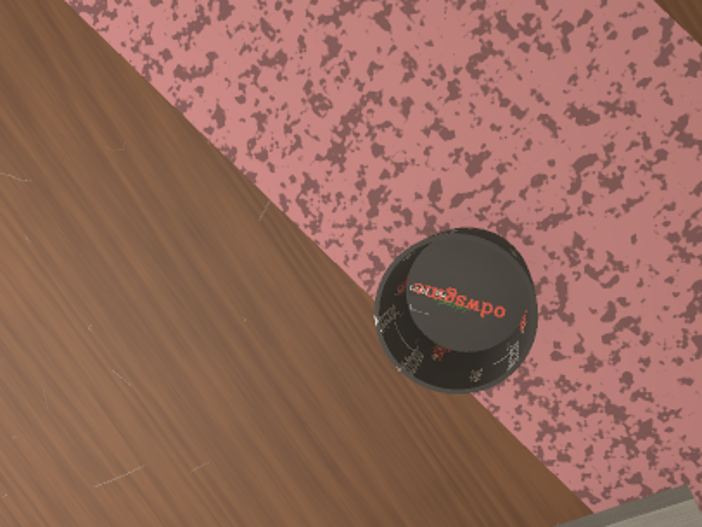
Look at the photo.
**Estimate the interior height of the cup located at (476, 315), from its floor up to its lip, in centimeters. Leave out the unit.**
6.9

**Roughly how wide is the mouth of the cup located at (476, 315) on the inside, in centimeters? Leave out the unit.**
7.7

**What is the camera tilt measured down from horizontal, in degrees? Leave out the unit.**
73

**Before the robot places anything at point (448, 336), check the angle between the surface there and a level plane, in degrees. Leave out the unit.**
1

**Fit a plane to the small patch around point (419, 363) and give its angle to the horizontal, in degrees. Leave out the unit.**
89

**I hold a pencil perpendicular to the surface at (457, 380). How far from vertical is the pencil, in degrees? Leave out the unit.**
89

